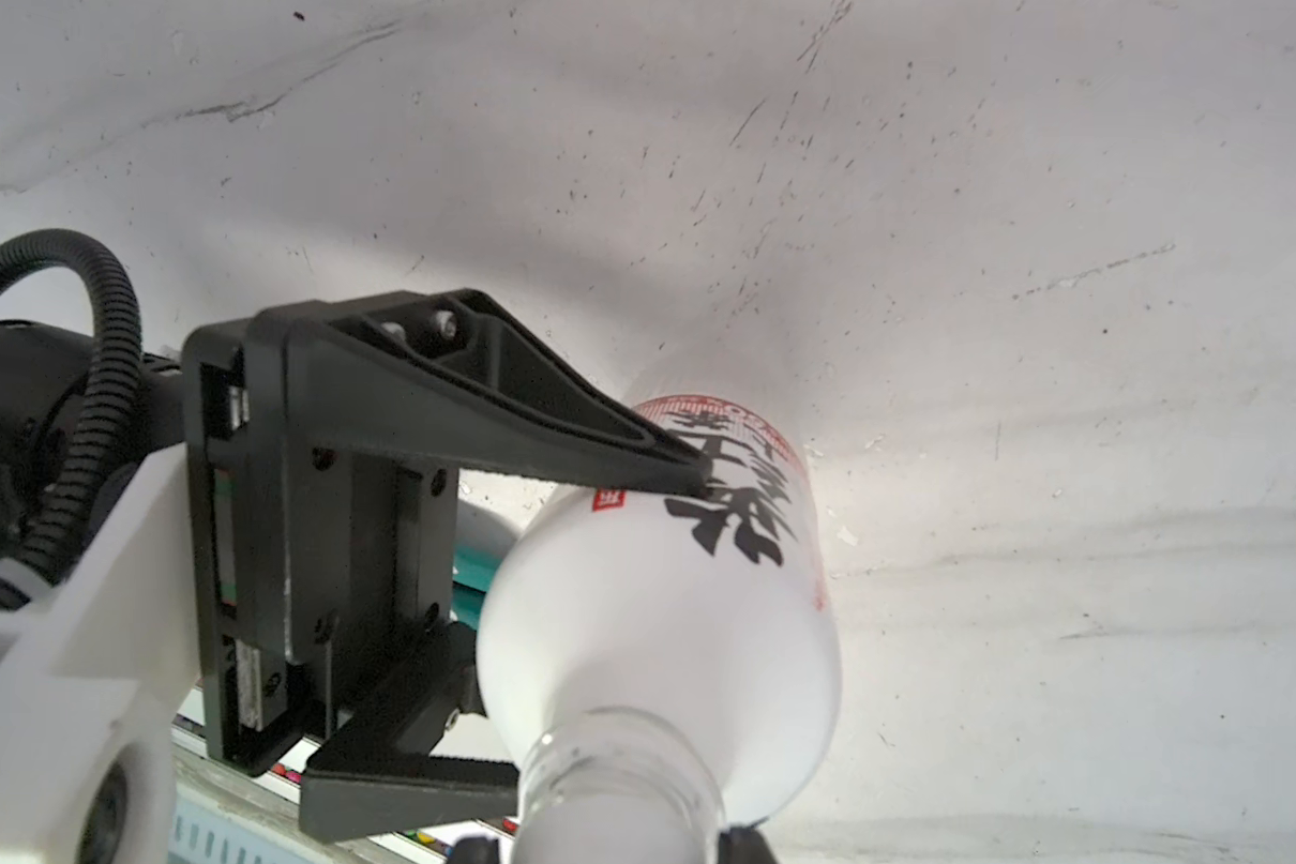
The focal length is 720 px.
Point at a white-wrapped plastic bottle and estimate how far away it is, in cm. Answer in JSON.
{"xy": [660, 657], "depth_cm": 12.6}
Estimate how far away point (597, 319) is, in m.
0.319
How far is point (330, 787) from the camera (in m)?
0.166
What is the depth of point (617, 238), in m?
0.309
